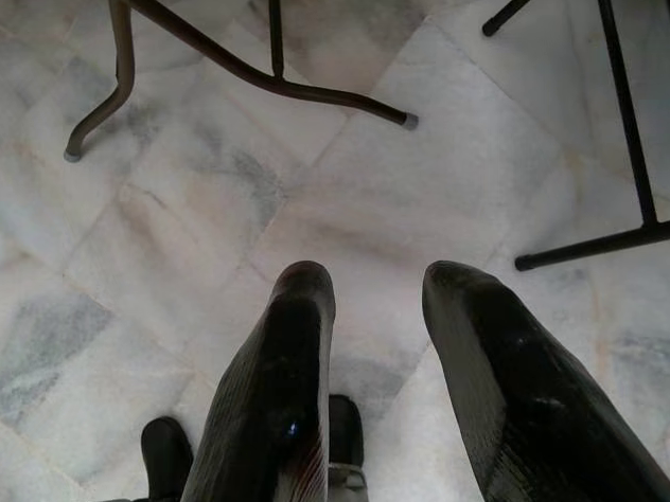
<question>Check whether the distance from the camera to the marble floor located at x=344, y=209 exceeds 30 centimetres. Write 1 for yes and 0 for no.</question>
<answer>1</answer>
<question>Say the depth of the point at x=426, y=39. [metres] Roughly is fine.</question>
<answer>0.76</answer>
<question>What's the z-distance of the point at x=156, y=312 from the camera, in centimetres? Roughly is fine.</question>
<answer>72</answer>
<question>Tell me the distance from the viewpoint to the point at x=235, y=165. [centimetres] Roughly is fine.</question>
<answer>75</answer>
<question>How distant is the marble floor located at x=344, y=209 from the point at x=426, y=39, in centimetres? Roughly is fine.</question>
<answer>35</answer>
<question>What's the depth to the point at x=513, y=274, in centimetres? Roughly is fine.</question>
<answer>67</answer>
